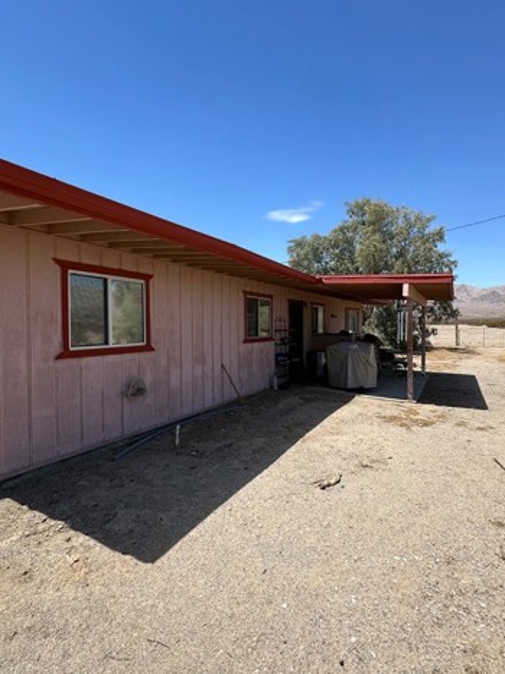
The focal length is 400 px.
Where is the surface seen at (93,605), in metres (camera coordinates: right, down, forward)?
(-0.92, 1.53, 2.26)

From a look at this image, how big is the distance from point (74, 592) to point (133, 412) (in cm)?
309

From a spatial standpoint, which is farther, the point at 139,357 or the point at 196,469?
the point at 139,357

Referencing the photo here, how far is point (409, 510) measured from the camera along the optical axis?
3579 mm

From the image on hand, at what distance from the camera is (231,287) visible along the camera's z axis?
7.91 metres

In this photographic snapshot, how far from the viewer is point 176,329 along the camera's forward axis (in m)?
6.23

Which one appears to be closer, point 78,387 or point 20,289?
point 20,289

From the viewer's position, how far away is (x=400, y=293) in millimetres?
11628

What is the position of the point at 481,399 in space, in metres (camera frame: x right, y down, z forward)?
(4.87, 1.32, 8.91)

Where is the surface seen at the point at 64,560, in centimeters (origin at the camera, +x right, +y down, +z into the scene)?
(-128, 152, 267)

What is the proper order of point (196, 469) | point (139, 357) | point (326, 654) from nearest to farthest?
point (326, 654) → point (196, 469) → point (139, 357)

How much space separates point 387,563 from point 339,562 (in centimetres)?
32

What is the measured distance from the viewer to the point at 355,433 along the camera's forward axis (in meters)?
5.97

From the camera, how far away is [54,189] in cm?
280

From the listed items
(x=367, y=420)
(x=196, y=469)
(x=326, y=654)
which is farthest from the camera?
(x=367, y=420)

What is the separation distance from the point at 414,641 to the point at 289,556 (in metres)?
0.93

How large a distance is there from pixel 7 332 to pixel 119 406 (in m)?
1.77

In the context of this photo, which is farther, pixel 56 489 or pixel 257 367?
pixel 257 367

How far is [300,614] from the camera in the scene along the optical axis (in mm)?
2254

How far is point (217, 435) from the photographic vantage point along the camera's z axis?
573 cm

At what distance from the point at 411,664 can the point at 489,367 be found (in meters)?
15.3

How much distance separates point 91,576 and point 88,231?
298 centimetres

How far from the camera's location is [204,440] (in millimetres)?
5433
